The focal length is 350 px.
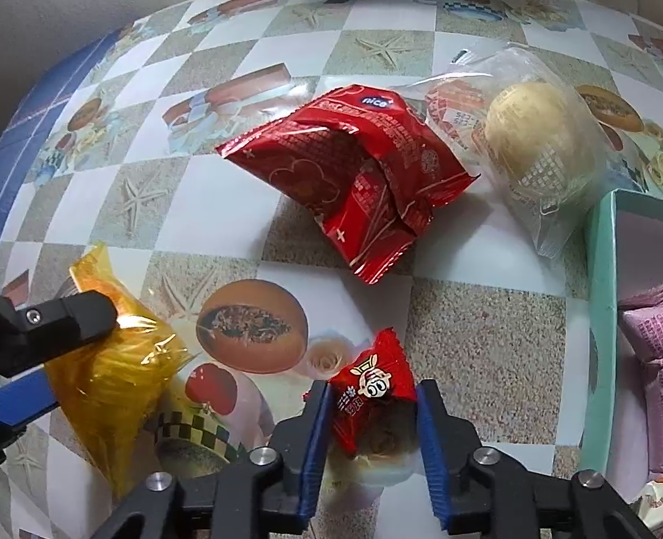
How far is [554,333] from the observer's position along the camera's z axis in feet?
0.390

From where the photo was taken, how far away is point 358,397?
0.111m

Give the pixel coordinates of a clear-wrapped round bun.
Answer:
(535, 147)

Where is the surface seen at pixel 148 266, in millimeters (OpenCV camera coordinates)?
(-98, -3, 169)

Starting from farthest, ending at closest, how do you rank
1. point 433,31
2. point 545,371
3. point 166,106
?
point 166,106 > point 433,31 > point 545,371

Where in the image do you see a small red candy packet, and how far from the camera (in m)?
(373,396), 0.109 m

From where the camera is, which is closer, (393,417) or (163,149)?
(393,417)

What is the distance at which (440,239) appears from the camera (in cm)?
14.3

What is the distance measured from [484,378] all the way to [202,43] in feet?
1.083

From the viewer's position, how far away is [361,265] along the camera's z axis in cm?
12.3

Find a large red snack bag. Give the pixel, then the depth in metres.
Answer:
[363, 181], 0.122 metres

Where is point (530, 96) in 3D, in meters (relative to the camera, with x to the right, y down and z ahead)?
(0.078, -0.073, 0.114)

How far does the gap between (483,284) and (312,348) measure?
74mm

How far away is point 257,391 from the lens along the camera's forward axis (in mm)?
135

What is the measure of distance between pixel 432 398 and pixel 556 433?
61 mm

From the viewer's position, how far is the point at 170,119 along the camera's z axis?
0.698 ft

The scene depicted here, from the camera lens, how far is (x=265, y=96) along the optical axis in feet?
0.651

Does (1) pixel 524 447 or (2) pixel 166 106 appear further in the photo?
(2) pixel 166 106

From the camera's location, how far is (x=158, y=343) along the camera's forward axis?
4.48 inches

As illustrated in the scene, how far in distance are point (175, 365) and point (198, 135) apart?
14.7 cm
